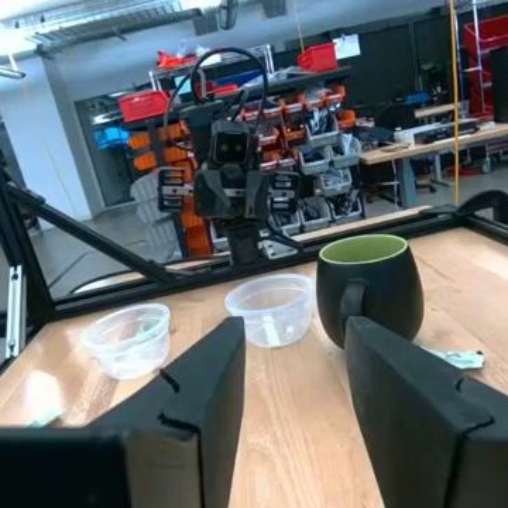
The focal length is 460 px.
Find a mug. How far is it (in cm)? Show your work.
Position in the image: (367, 275)
Edge pixels: (316, 296), (420, 283)
Apparent size = sqrt((420 - 316)^2 + (296 - 283)^2) = 105 px
Real size ≈ 9.1 cm
Depth = focal length * real size / apparent size = 460 * 9.1 / 105 = 39.9 cm
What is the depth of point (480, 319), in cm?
47.0
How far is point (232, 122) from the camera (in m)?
0.59
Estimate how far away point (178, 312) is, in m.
0.67
